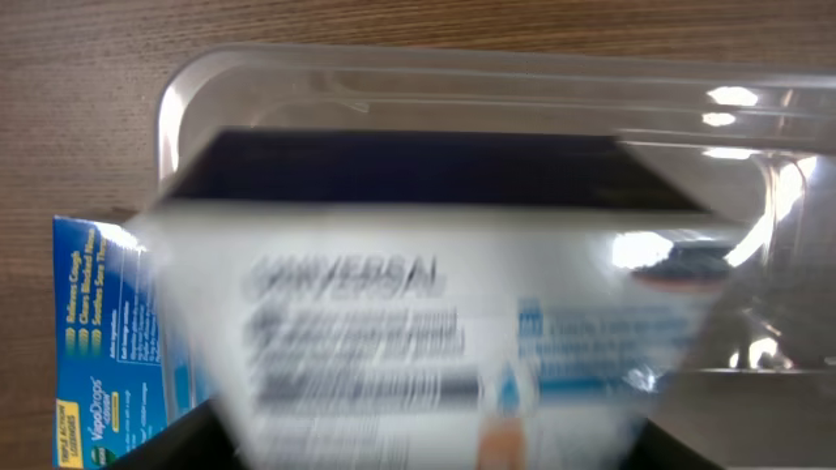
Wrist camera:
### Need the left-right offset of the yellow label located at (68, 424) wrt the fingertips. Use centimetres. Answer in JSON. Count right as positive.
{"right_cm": -14.7}

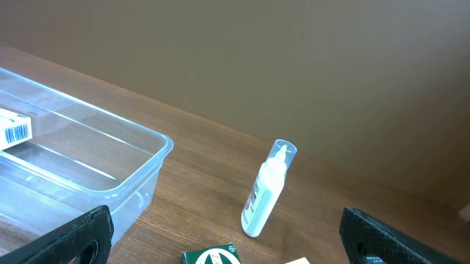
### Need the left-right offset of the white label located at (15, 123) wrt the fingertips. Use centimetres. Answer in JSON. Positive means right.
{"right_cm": -28.9}

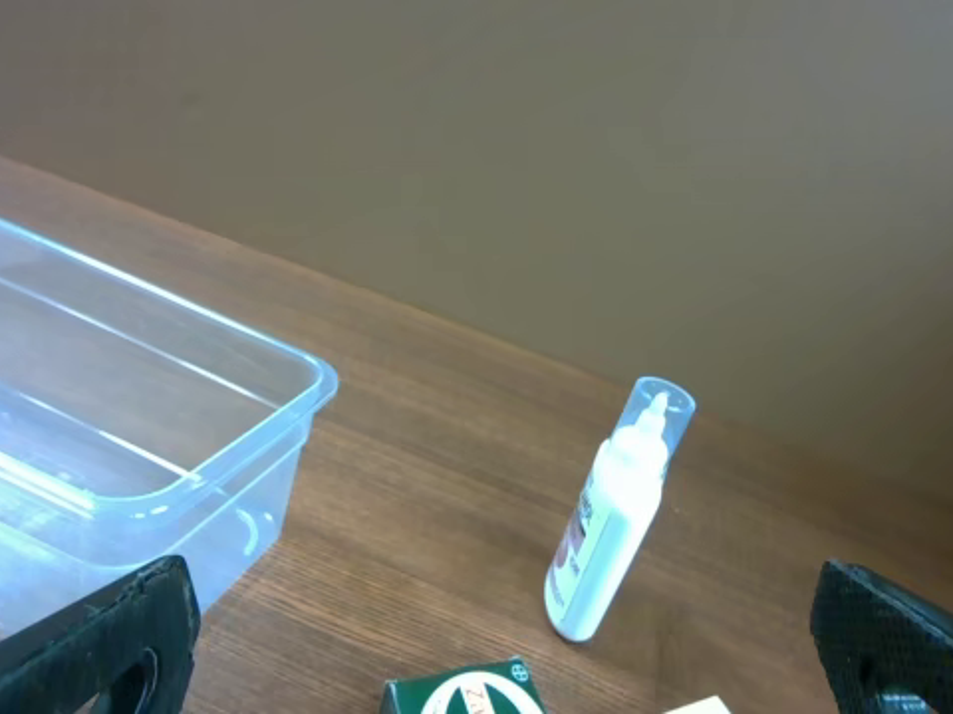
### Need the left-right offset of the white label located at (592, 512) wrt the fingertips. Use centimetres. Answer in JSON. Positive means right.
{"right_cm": 3.3}

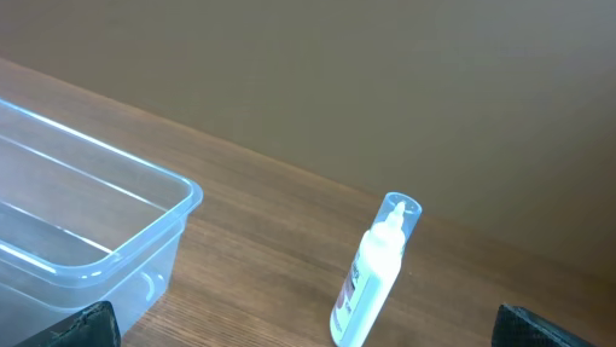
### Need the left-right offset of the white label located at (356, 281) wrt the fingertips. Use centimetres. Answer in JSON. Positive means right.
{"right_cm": 3.1}

